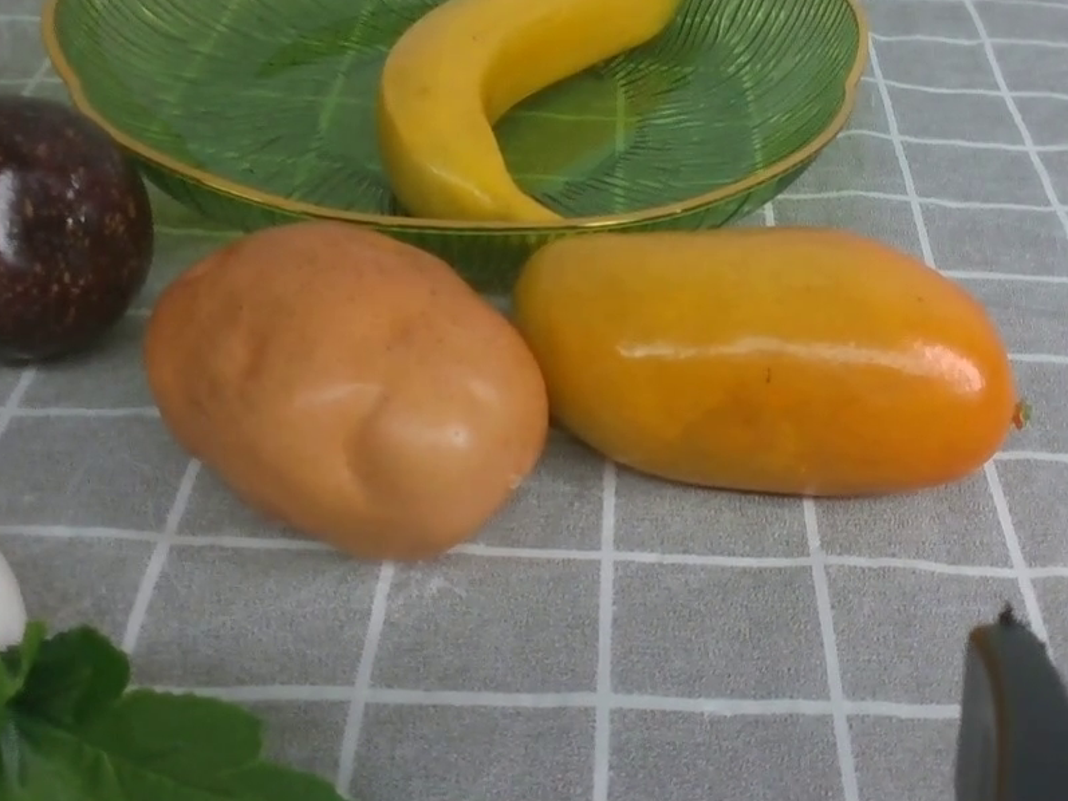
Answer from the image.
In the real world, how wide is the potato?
3.3 in.
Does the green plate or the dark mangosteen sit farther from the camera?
The green plate.
